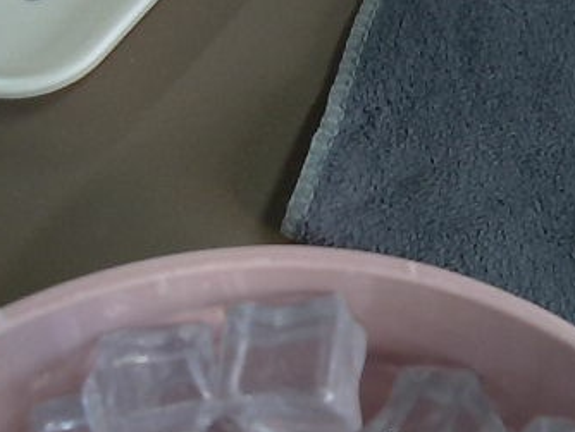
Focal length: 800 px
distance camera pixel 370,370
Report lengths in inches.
Around 7in.
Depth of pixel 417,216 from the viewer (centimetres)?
23cm or so.
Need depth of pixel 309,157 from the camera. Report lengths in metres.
Approximately 0.23m.
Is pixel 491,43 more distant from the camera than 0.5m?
No
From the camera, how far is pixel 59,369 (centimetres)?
Close to 16cm.
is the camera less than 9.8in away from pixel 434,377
Yes
